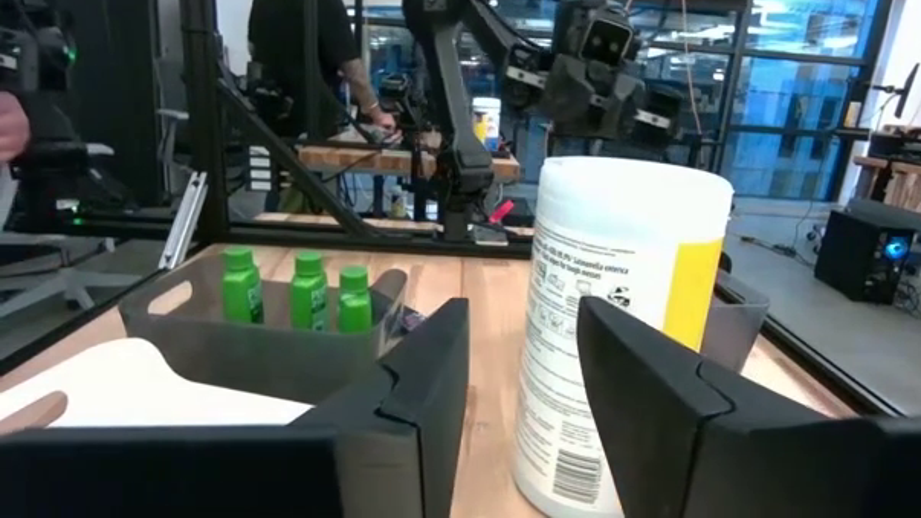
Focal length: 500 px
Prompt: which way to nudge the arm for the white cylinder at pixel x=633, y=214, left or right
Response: Right

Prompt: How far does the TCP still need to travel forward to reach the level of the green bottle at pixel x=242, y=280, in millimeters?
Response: Roughly 289 millimeters

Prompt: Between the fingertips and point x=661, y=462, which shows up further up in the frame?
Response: The fingertips

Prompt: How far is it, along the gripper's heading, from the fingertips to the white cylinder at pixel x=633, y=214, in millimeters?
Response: Roughly 135 millimeters

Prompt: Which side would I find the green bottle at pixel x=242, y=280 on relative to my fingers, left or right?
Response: Left

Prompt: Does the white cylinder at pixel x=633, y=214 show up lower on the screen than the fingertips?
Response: No

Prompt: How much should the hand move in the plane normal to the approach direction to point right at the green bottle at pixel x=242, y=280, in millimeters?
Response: Left by 220 millimeters, down by 125 millimeters

